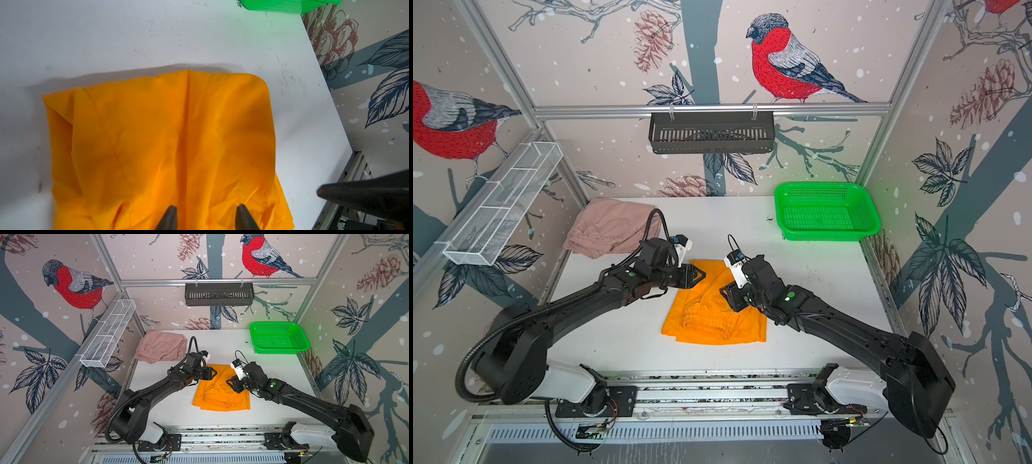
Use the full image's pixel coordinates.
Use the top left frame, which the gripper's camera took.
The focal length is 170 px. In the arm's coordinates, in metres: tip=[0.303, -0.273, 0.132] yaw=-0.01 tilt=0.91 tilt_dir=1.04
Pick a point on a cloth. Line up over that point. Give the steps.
Cloth: pixel (162, 139)
Spot straight below the gripper: (158, 196)
Gap right in the image ≈ -0.001 m
Gap up in the image ≈ 0.050 m
Image right, in the arm's axes = (cos(yaw), sin(yaw)) = (cos(-0.01), sin(-0.01)) = (1.000, -0.010)
Image up, in the arm's axes = (-sin(yaw), cos(yaw)) = (0.010, 1.000)
Move = gap right · image right + gap up · image up = -0.001 · (1.000, -0.010) + 0.050 · (0.010, 1.000) = (-0.001, 0.050) m
Target = tip + move = (0.303, -0.273) + (-0.001, 0.050) = (0.302, -0.223) m
Distance to move = √((-0.001)² + 0.050²) = 0.050 m
Already lined up (within 0.02 m)? 0.050 ≥ 0.02, so no
